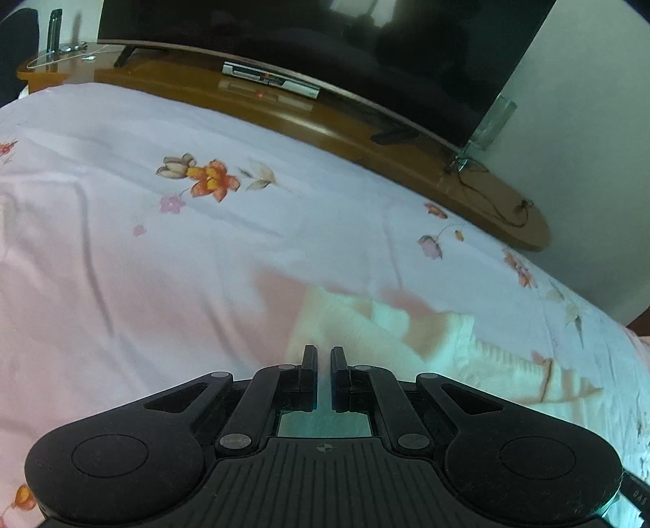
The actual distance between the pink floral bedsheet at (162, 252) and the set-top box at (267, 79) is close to 0.699 metres.
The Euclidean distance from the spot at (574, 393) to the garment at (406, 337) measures 0.243 metres.
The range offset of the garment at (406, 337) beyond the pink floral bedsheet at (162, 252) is 0.027 metres.
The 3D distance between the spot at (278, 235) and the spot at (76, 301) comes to 0.147 metres.
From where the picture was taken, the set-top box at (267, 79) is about 0.654 metres away.
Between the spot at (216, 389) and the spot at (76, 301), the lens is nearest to the spot at (216, 389).
